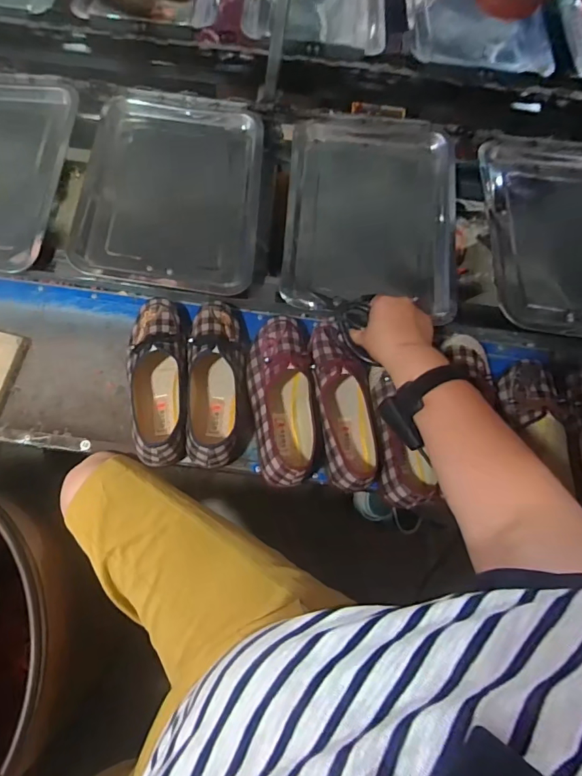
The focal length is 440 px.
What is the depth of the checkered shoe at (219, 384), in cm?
59.8
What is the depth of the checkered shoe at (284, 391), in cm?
59.1
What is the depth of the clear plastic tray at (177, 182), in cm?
70.2
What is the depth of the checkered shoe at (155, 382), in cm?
59.7
